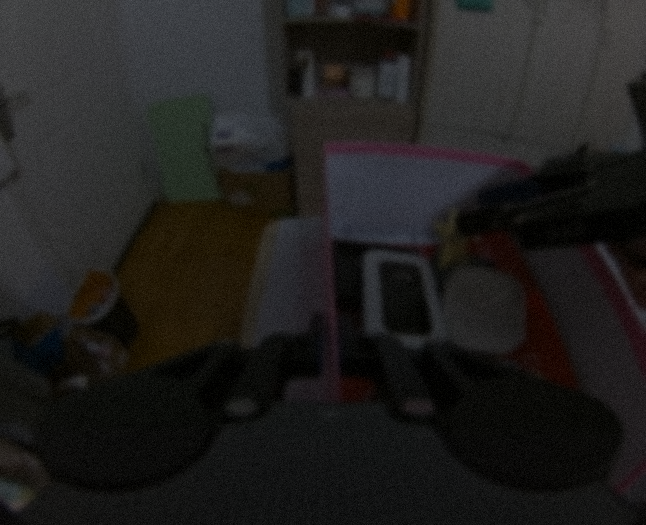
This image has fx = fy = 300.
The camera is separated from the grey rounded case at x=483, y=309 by 20.6 cm.
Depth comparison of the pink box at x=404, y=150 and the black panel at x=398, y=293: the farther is the pink box.
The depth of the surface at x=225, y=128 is 113.8 cm.
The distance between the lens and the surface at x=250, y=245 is 130.7 cm.
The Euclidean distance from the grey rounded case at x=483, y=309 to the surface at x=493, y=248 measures 9.9 cm.
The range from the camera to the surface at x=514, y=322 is 19.6 cm.
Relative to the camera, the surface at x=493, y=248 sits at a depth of 27.7 cm.
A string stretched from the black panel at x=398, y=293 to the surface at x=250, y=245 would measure 116.9 cm.
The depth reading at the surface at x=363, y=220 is 29.5 cm.
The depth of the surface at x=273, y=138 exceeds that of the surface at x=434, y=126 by 21.0 cm.
